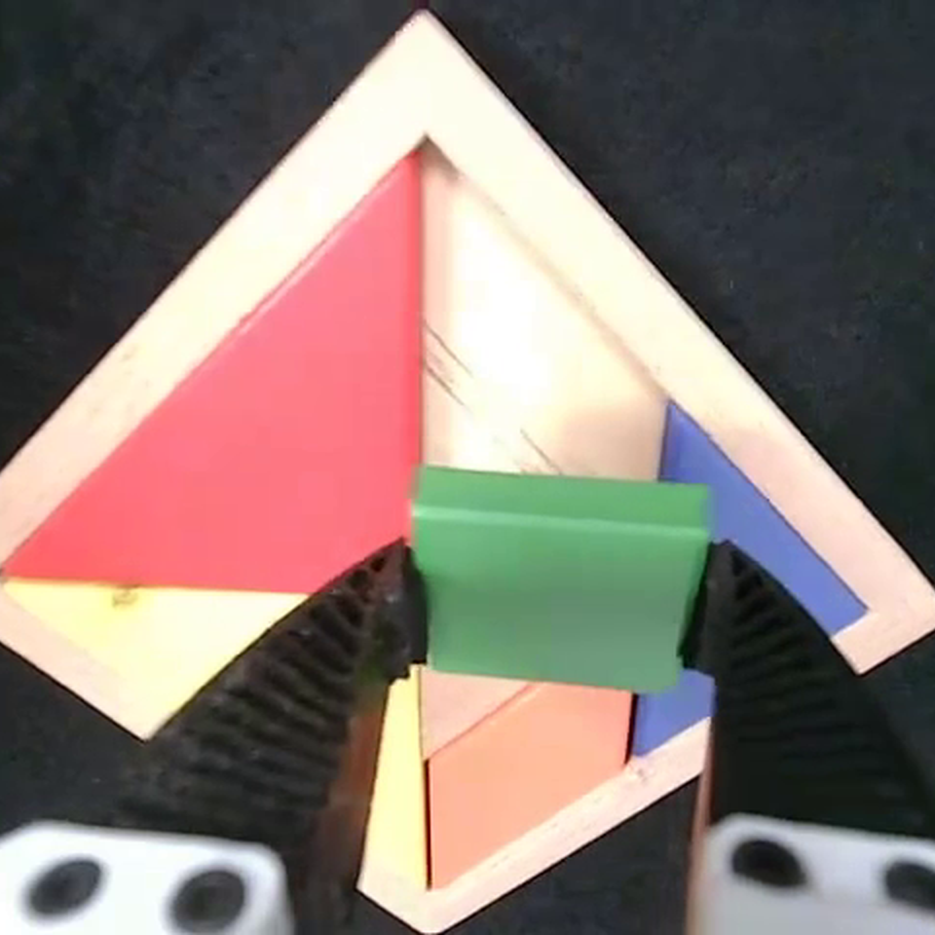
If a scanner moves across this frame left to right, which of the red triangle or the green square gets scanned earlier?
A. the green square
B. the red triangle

B

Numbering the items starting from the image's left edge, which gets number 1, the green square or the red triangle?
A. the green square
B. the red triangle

B

